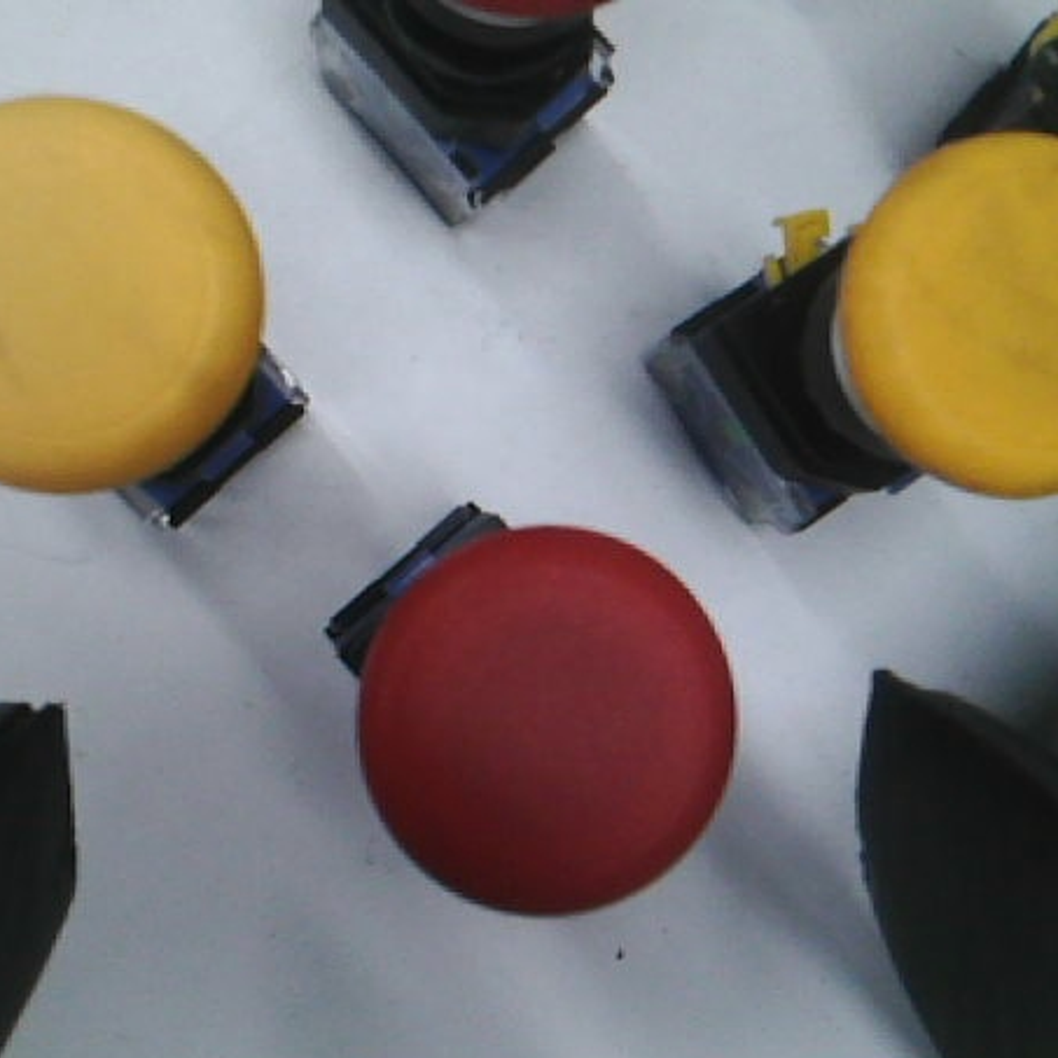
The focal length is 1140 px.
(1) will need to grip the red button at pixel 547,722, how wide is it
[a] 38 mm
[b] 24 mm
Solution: a
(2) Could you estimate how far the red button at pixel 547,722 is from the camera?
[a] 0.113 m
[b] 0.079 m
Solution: a
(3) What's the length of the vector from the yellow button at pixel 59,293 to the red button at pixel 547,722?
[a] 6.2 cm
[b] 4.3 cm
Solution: a
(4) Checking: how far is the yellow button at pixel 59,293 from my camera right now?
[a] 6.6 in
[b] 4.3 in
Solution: b
